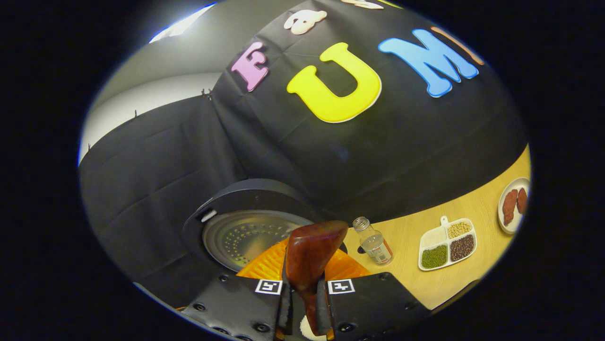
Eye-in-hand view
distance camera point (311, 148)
approximately 0.574 m
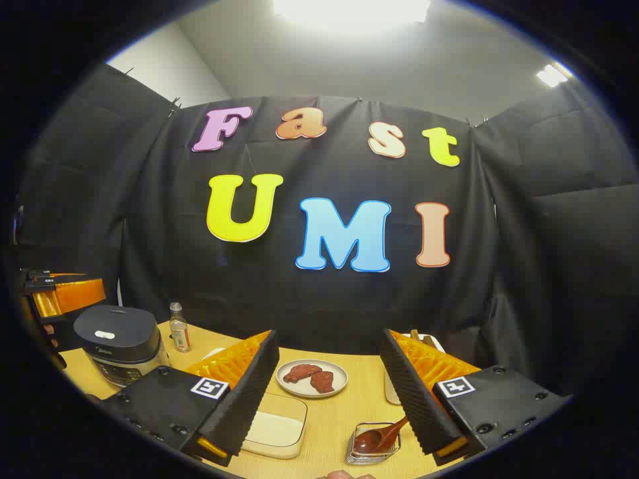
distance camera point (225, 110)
approximately 0.833 m
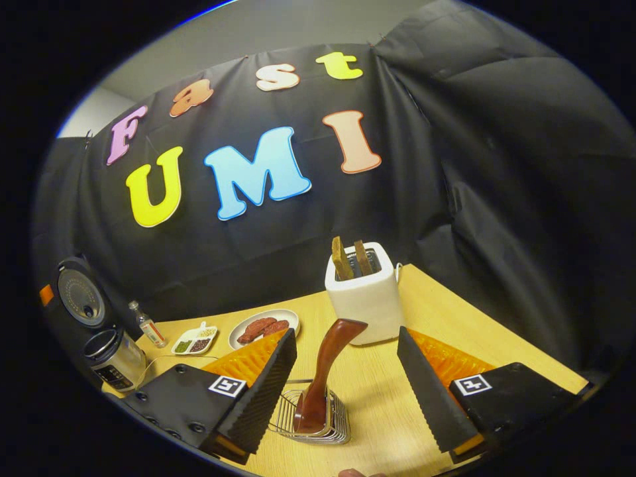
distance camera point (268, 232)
approximately 0.728 m
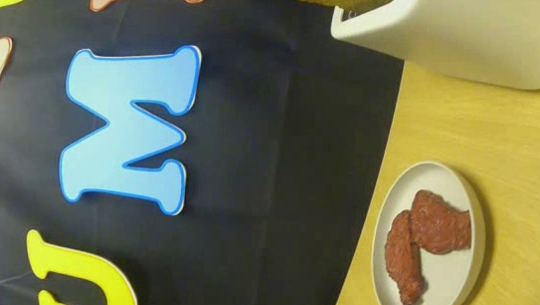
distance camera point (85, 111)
approximately 0.595 m
